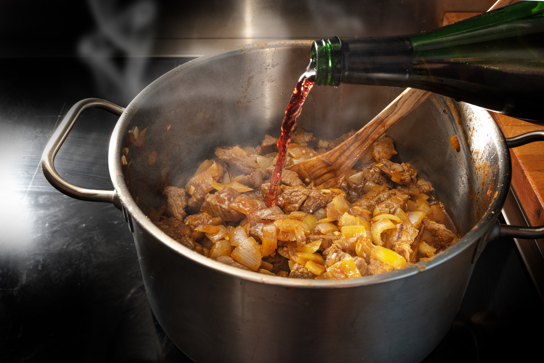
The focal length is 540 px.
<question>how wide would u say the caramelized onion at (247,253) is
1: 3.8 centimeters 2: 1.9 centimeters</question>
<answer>2</answer>
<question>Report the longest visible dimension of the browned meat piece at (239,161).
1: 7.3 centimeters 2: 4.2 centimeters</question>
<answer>2</answer>
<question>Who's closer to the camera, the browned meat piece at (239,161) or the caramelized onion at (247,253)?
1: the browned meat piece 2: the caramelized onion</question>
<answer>2</answer>
